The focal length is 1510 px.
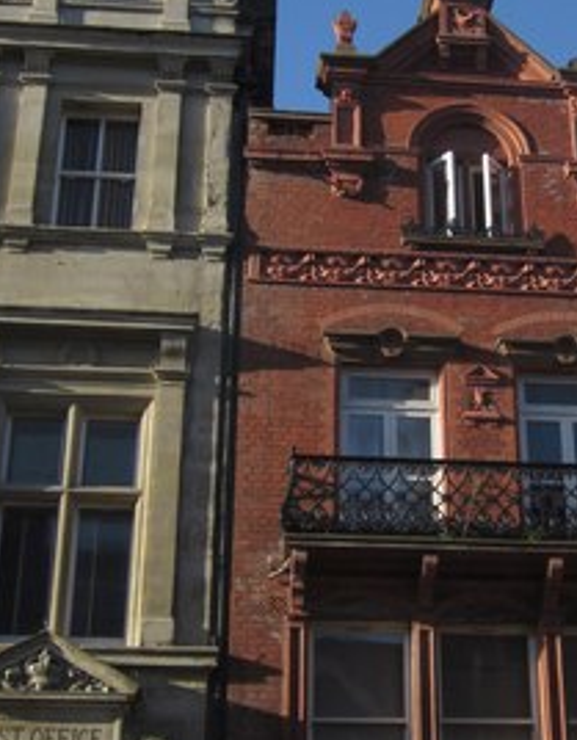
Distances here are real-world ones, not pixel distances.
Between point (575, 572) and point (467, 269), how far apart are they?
4.48m

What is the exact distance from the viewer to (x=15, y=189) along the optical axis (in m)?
19.4

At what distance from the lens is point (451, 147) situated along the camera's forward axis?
20.6m

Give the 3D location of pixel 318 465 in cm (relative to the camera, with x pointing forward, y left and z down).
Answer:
(1761, -36, 110)

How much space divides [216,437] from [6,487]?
245 centimetres

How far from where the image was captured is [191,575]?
56.0ft

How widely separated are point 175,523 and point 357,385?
9.89 feet

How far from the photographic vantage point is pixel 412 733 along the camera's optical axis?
16466 millimetres

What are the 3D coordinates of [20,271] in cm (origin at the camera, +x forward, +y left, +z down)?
(1883, 328, -121)

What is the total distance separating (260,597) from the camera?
55.7 ft

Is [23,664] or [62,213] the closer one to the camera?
[23,664]

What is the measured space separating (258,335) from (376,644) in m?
4.11

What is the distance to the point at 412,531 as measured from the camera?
16929 mm

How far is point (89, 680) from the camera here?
16.1 meters

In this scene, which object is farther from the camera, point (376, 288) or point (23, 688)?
point (376, 288)

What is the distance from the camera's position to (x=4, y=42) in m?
20.2

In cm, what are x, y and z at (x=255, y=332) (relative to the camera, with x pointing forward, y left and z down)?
(1874, 40, -46)

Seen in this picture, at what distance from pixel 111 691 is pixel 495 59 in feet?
34.1

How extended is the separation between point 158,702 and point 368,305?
5.70m

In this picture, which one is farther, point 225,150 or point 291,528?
point 225,150

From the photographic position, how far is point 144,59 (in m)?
20.4
